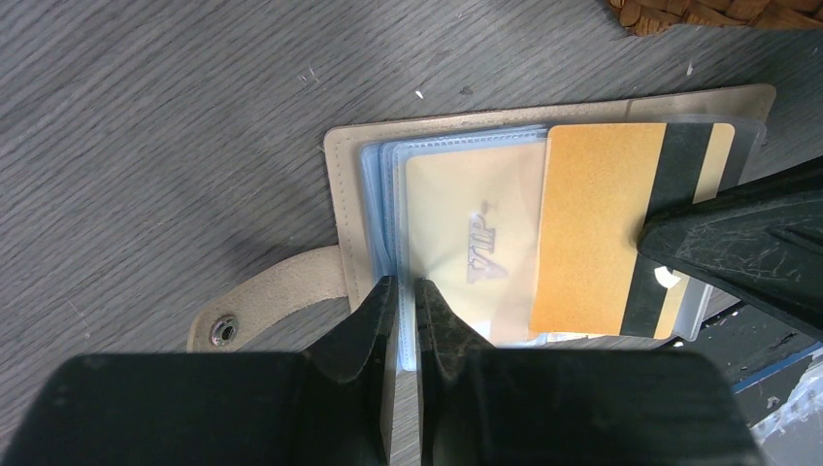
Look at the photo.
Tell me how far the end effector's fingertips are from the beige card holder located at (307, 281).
3.4 centimeters.
